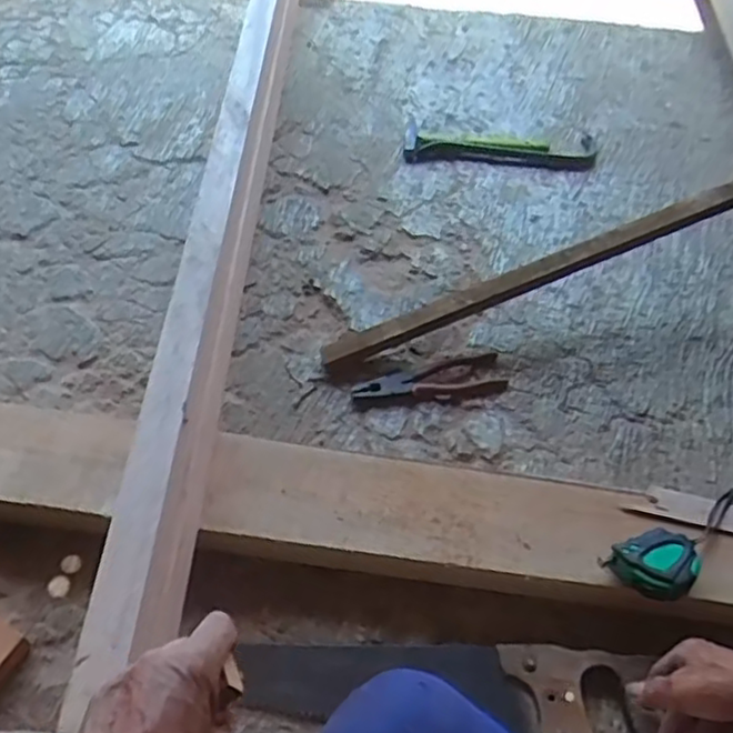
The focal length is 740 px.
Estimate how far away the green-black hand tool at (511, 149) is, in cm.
122.2
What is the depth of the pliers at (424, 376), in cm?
95.5
